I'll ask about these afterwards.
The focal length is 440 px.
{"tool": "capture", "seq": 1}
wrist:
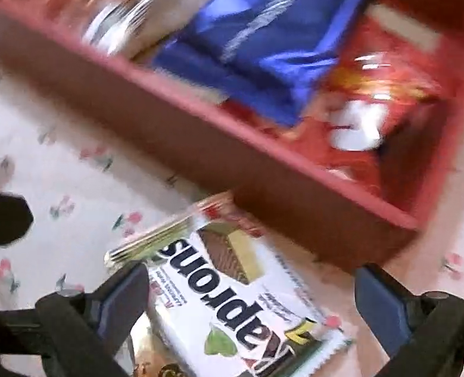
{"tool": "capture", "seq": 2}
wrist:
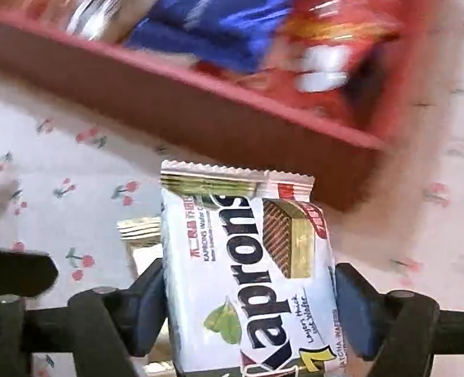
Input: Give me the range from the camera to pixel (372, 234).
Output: about 0.198 m
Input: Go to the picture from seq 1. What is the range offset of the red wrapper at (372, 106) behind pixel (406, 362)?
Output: about 0.104 m
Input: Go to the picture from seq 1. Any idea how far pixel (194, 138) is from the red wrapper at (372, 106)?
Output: about 0.073 m
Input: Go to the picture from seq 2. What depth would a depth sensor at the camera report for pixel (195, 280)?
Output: about 0.121 m
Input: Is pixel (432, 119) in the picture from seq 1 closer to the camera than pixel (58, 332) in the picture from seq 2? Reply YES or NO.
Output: NO
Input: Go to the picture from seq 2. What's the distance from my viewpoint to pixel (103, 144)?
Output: about 0.229 m
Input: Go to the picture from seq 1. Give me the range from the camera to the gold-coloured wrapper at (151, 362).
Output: about 0.165 m
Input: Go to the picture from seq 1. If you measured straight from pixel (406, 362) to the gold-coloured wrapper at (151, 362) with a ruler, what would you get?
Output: about 0.122 m
